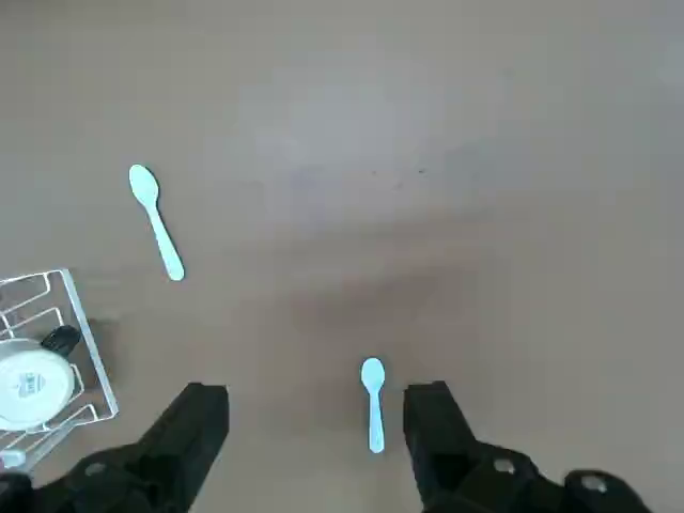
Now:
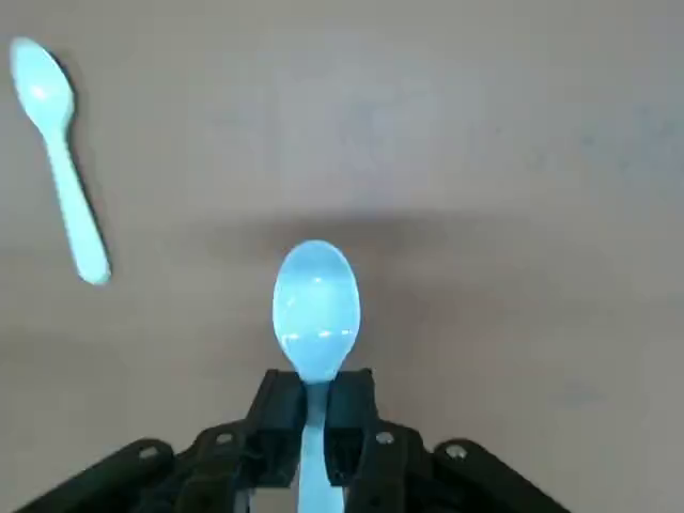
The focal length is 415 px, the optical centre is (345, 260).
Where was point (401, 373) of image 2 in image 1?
[346, 307]
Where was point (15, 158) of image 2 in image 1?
[131, 221]
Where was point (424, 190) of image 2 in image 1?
[341, 208]
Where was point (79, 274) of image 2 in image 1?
[168, 276]
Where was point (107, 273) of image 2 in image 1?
[183, 274]
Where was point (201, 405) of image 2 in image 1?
[240, 340]
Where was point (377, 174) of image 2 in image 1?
[315, 203]
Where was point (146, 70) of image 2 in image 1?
[192, 168]
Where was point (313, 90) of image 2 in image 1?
[276, 166]
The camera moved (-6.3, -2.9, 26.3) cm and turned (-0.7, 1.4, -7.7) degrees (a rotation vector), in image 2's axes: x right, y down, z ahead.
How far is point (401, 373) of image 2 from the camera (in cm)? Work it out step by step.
Same point in image 1: (346, 307)
Lens distortion: small
With the camera's turn undone = (346, 307) rotated by (0.7, -1.4, 7.7) degrees = (330, 301)
Shift in y = 301 − 373 = -72 px
Pixels from centre = 301 − 260 = 41 px
Depth = (focal length × move down − pixels from centre × move ahead) / shift = (415 × (-2.9) − 41 × 26.3) / (-72) = (-1203.5 − 1078.3) / (-72) = -2281.8 / (-72) = 31.7 cm
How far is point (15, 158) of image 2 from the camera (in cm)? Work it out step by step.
Same point in image 1: (131, 221)
Lens distortion: small
With the camera's turn undone = (131, 221) rotated by (0.7, -1.4, 7.7) degrees = (125, 186)
Shift in x = 125 − 15 = 110 px
Pixels from centre = 125 − 345 = -220 px
Depth = (focal length × move right − pixels from centre × move ahead) / shift = (415 × (-6.3) − (-220) × 26.3) / 110 = (-2614.5 − (-5786)) / 110 = 3171.5 / 110 = 28.8 cm
